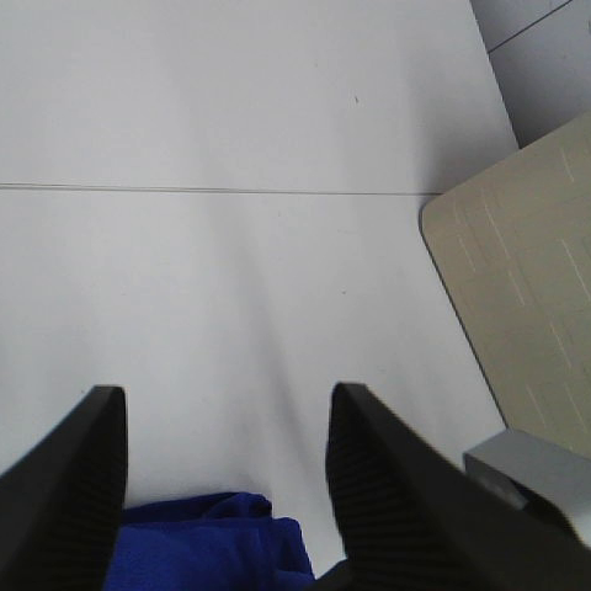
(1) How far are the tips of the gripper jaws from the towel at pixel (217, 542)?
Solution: 10 in.
